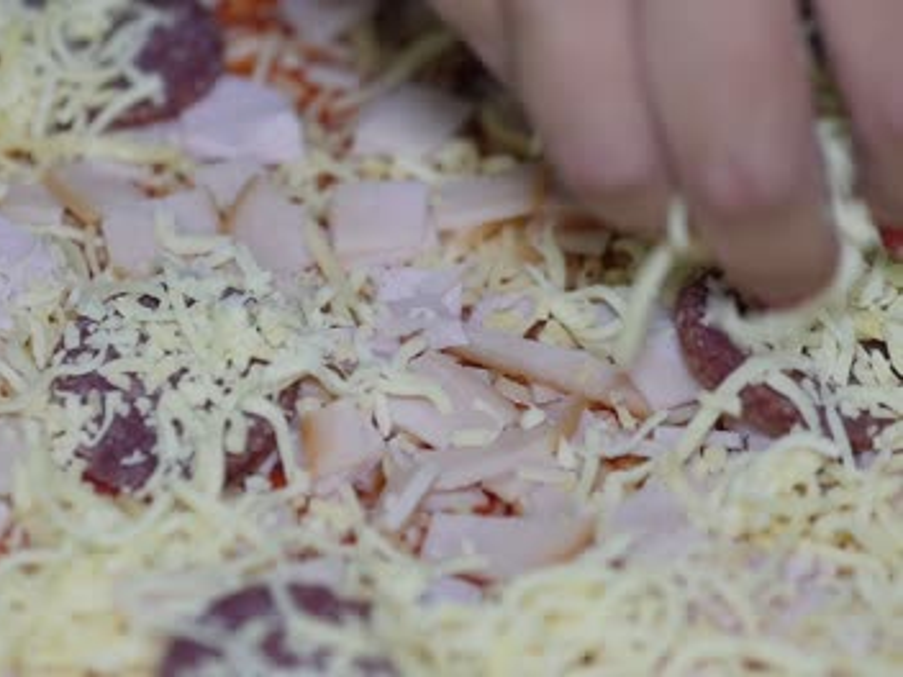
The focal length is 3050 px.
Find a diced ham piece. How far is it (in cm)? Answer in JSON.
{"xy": [552, 367], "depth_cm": 46.7}
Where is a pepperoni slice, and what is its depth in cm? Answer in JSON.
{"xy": [139, 432], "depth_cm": 44.7}
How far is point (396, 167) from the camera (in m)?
0.514
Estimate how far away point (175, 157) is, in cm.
51.5
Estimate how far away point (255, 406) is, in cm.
44.9
